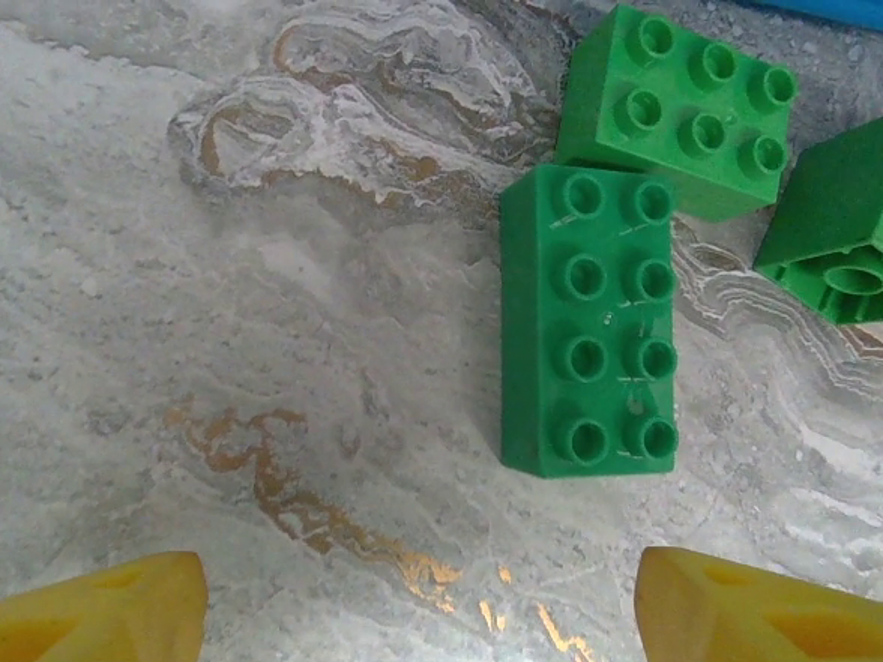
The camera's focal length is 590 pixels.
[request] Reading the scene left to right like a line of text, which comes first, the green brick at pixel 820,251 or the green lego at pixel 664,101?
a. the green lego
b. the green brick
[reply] a
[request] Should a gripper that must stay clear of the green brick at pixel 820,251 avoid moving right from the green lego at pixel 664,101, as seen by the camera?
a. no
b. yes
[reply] b
